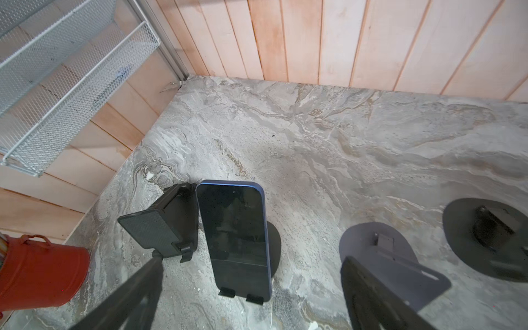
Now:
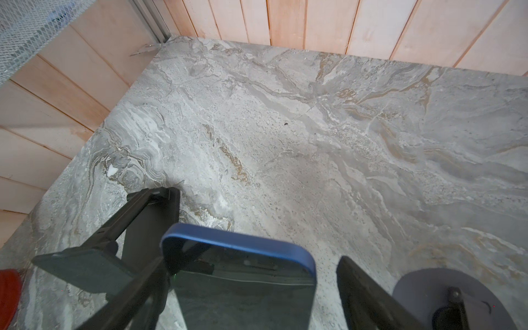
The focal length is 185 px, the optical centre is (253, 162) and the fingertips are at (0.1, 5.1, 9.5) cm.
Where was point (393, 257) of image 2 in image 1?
[341, 218]
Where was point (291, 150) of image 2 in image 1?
[276, 153]
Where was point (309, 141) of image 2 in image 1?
[289, 146]
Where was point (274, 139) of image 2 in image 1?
[264, 146]
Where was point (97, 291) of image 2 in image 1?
[149, 246]
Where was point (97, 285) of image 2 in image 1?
[151, 239]
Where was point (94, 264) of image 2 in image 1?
[153, 221]
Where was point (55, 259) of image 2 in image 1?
[131, 217]
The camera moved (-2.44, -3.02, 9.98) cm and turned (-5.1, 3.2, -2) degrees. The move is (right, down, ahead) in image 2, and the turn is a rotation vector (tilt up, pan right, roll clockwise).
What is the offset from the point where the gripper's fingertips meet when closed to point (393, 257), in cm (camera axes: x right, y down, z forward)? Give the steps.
Same point in image 1: (341, 218)
Lens distortion: small
Without the rotation = (341, 218) rotated by (5.1, -3.2, 2) degrees = (325, 202)
Parallax in x = 325 - 393 = -68 px
Pixels from centre = 325 - 253 = 72 px
Depth = (focal length * move right - pixels from centre * move ahead) / parallax = (185 * (-2.44) - 72 * 9.98) / (-68) = (-451.4 - 718.56) / (-68) = -1169.96 / (-68) = 17.2 cm
Right of the camera: about 13.1 cm
Down from the camera: about 8.2 cm
Offset = (right, down, depth) - fingertips = (13.1, 8.2, 17.2) - (0.1, 5.1, 9.5) = (13.0, 3.1, 7.7) cm
Between the fingers? no
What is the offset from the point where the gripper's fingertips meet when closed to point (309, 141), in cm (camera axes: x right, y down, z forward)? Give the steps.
Same point in image 1: (289, 146)
Lens distortion: small
Without the rotation = (289, 146) rotated by (5.1, -3.2, 2) degrees = (280, 131)
Parallax in x = 280 - 309 = -29 px
Pixels from centre = 280 - 253 = 27 px
Depth = (focal length * move right - pixels from centre * move ahead) / parallax = (185 * (-2.44) - 27 * 9.98) / (-29) = (-451.4 - 269.46) / (-29) = -720.86 / (-29) = 24.9 cm
Right of the camera = (x - centre x) * depth / focal length = (309 - 253) * 24.9 / 185 = 7.5 cm
Down from the camera = (y - centre y) * depth / focal length = (141 - 162) * 24.9 / 185 = -2.8 cm
Offset = (right, down, depth) - fingertips = (7.5, -2.8, 24.9) - (0.1, 5.1, 9.5) = (7.4, -7.9, 15.4) cm
Between the fingers? no
